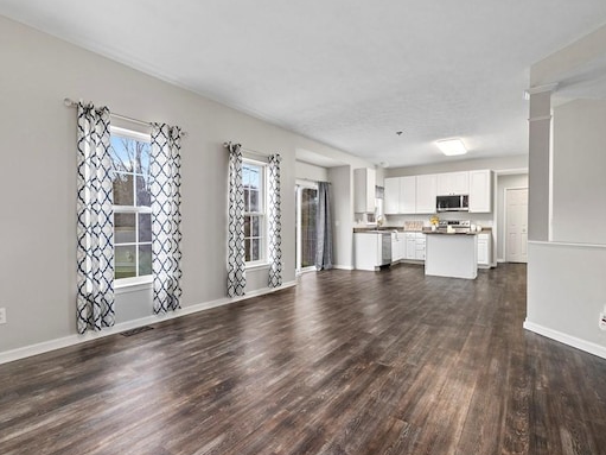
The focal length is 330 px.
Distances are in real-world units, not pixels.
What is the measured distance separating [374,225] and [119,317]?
22.5 ft

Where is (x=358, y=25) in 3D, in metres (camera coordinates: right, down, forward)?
(0.48, -1.74, 2.85)

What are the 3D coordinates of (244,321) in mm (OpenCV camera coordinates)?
(-683, 1095, 3788)

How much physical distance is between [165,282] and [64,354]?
1193 millimetres

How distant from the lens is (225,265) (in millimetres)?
4581

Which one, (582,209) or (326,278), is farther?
(326,278)

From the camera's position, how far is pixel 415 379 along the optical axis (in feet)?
7.90

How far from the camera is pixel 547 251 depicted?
337 centimetres

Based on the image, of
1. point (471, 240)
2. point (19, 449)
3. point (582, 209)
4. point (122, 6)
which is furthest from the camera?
point (471, 240)

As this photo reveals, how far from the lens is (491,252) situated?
821 centimetres

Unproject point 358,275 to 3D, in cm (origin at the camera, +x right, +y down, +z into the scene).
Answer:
(122, 106, 728)

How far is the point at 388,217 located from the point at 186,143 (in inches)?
287

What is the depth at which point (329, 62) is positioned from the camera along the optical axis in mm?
3508

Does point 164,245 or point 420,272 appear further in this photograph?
point 420,272

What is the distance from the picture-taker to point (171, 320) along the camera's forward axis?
3.80 metres

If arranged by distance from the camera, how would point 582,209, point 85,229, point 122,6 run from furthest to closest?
point 582,209
point 85,229
point 122,6

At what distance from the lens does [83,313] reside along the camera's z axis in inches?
120

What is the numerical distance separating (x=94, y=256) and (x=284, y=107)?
10.5ft

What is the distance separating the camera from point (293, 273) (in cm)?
605

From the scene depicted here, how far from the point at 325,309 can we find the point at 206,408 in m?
2.50

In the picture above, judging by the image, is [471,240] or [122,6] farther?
[471,240]

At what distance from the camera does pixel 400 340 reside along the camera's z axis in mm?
3192

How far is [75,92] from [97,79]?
28 centimetres
